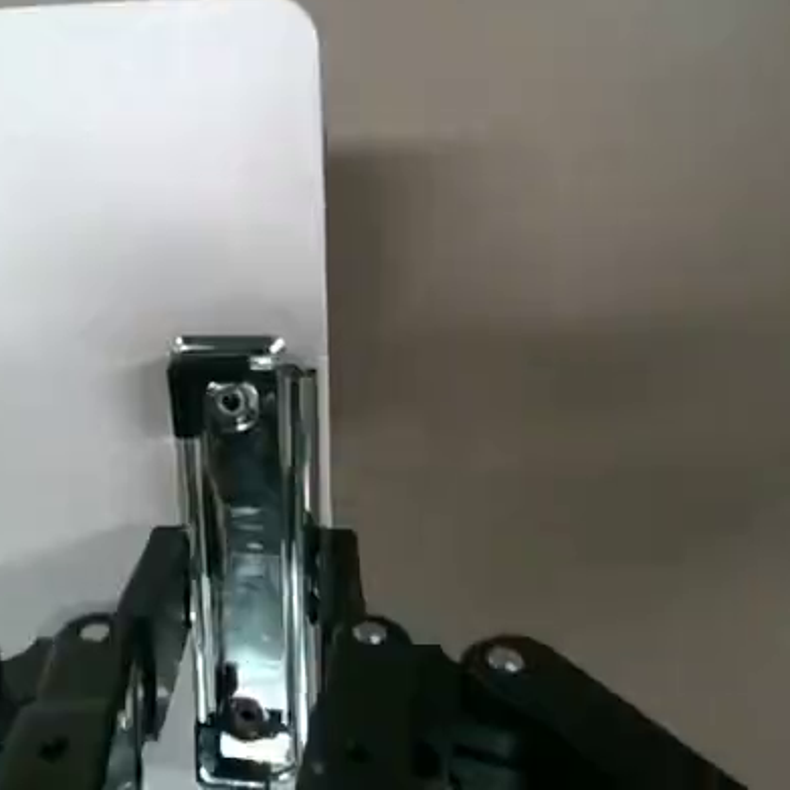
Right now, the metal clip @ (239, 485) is 2.1 cm from the gripper tips.
